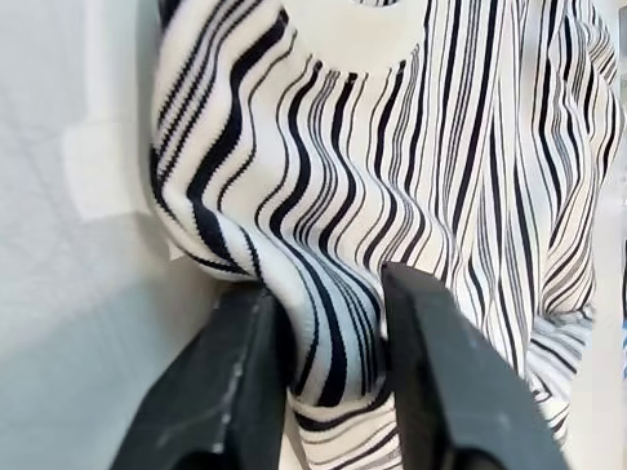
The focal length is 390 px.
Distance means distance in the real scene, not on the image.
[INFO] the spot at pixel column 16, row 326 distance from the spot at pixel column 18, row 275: 1cm
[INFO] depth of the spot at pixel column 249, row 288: 7cm
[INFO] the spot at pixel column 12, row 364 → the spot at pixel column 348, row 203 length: 8cm
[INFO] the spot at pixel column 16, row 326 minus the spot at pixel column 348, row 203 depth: -3cm
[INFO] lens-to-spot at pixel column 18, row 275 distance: 7cm
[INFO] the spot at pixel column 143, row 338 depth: 8cm
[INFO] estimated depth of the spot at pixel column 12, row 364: 7cm
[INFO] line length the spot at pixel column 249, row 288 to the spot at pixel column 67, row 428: 4cm
